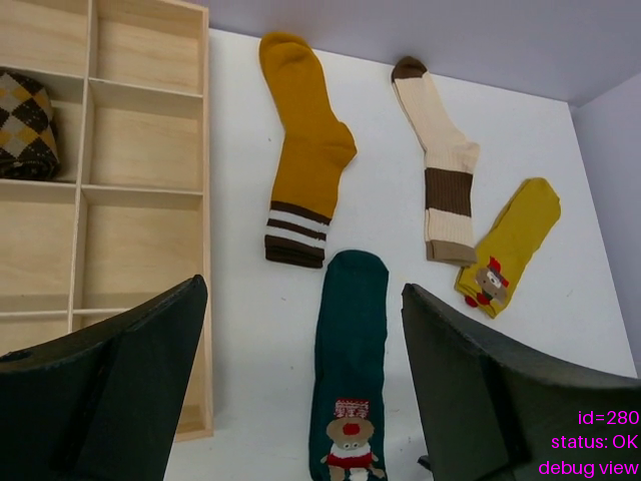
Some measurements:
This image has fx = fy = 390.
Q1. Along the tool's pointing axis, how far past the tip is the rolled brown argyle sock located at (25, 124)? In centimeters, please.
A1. 19.6

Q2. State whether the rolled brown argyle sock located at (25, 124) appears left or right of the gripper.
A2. left

